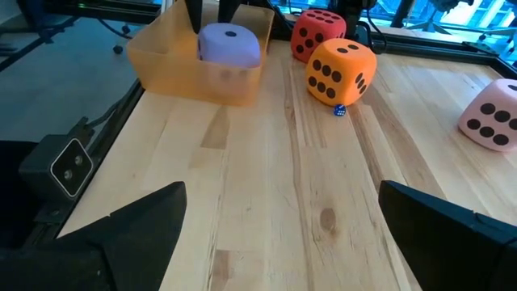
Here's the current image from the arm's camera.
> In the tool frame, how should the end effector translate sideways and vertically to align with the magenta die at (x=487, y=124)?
Right 31.3 cm, then down 5.0 cm.
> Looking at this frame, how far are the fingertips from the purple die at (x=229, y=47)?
29.2 cm.
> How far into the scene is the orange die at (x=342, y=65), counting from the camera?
37.2 cm.
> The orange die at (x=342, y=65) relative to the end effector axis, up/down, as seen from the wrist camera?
Up 3.1 cm.
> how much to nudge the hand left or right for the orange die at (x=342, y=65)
Right 10.0 cm.
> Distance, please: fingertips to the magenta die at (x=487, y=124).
41.3 cm.
